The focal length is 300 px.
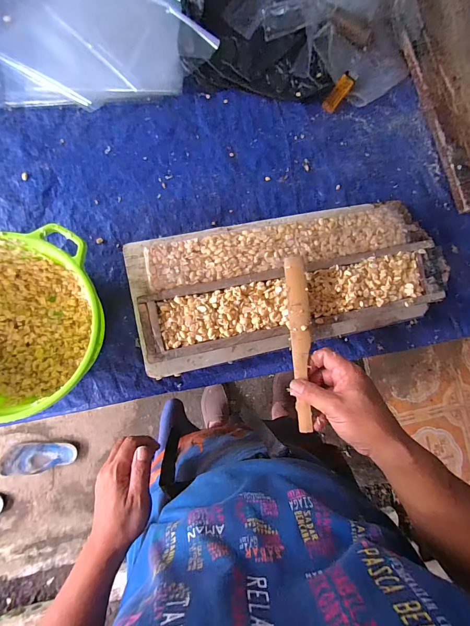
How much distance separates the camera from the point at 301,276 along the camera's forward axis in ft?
1.280

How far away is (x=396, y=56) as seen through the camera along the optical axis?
0.535 meters

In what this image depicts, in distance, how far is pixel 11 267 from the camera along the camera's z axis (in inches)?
15.55

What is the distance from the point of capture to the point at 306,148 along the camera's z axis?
506 millimetres

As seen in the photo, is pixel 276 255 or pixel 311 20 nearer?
pixel 276 255

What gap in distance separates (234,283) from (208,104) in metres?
0.310

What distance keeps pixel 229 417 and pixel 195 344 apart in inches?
35.23

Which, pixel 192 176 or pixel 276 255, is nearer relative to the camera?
pixel 276 255

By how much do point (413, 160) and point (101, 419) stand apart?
130.9 centimetres

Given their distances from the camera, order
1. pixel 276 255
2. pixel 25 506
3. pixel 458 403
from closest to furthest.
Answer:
pixel 276 255, pixel 25 506, pixel 458 403

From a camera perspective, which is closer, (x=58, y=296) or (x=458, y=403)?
(x=58, y=296)

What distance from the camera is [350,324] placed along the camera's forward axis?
45.6 cm

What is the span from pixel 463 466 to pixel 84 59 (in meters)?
1.832

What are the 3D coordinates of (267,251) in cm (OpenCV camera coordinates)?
(4.4, -8.3, 41.5)

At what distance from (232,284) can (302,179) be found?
0.764ft

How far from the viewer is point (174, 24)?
1.530ft

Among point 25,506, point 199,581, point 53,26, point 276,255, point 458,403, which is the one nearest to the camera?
point 199,581

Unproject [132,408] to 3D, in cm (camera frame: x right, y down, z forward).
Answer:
(-41.6, 38.8, 124.2)

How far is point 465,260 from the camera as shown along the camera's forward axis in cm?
50.6

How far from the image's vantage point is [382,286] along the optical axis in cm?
42.2

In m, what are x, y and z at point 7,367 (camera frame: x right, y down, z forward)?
(-0.299, 0.072, 0.400)

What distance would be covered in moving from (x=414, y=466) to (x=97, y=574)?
0.359m

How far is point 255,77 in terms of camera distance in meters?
0.499
